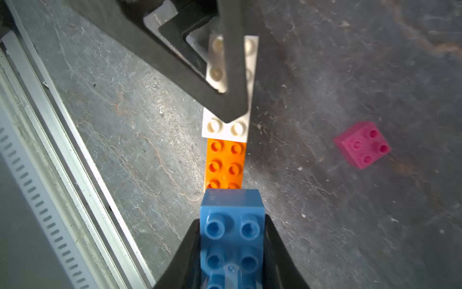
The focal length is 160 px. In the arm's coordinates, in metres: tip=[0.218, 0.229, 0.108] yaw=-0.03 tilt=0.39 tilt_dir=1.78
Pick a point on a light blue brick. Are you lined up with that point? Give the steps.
Light blue brick: pixel (232, 212)
Where the gripper would land: (228, 232)
Gap right in the picture ≈ 0.003 m
Gap up in the picture ≈ 0.020 m
Picture right, in the arm's axes = (cos(yaw), sin(yaw)) = (cos(-0.03), sin(-0.03)) = (1.000, -0.030)
Picture up, in the arm's axes = (-sin(yaw), cos(yaw)) = (0.030, 1.000)
Move = gap right · picture right + gap up · picture up = 0.003 · (1.000, -0.030) + 0.020 · (0.030, 1.000) = (0.004, 0.020) m
Target = tip + move = (0.218, 0.229) + (0.004, 0.020) = (0.222, 0.249) m
Length of the move = √(0.004² + 0.020²) = 0.02040 m
Lined up (within 0.02 m)? 0.02040 ≥ 0.02, so no
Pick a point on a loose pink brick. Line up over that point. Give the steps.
Loose pink brick: pixel (362, 145)
Where the gripper would land: (228, 232)
Gap right in the picture ≈ 0.120 m
Gap up in the picture ≈ 0.042 m
Picture right, in the arm's axes = (cos(yaw), sin(yaw)) = (cos(-0.03), sin(-0.03)) = (1.000, -0.030)
Picture up, in the arm's axes = (-sin(yaw), cos(yaw)) = (0.030, 1.000)
Move = gap right · picture right + gap up · picture up = 0.120 · (1.000, -0.030) + 0.042 · (0.030, 1.000) = (0.121, 0.038) m
Target = tip + move = (0.218, 0.229) + (0.121, 0.038) = (0.339, 0.267) m
Length of the move = √(0.121² + 0.038²) = 0.127 m
Lined up before moving (within 0.02 m)? 0.127 ≥ 0.02, so no
